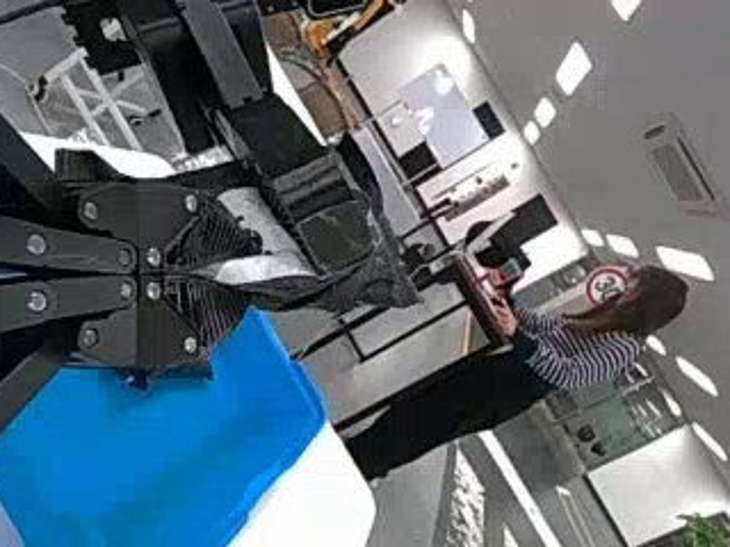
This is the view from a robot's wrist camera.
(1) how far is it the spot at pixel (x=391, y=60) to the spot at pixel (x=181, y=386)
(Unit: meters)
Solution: 6.81 m.
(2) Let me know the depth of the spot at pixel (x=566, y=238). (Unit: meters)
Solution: 7.05 m.
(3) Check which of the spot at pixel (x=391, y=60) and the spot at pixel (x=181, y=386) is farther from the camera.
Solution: The spot at pixel (x=391, y=60).
